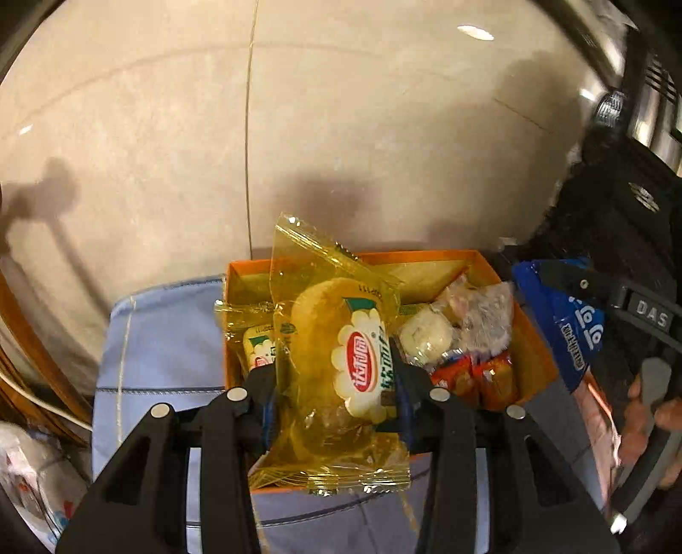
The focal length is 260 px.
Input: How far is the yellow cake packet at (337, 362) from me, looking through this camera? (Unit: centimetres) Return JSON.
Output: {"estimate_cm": 9.0}
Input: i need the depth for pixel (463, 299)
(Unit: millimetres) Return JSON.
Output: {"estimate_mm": 307}
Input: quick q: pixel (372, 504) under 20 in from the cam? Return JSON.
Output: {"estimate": true}
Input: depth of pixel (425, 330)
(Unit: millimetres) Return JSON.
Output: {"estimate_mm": 279}
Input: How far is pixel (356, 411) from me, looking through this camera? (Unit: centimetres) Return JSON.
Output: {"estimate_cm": 8.4}
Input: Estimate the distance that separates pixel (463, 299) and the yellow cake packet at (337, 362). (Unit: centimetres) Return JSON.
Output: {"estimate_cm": 26.8}
